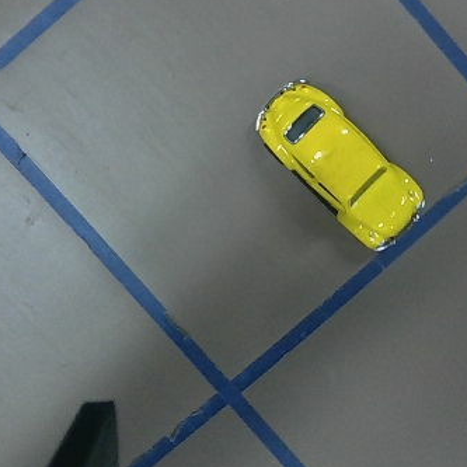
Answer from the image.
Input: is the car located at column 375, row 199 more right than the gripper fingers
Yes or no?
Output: Yes.
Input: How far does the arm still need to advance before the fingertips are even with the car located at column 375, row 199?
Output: Close to 21.1 cm.
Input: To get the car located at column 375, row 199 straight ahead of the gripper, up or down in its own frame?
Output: Move up.
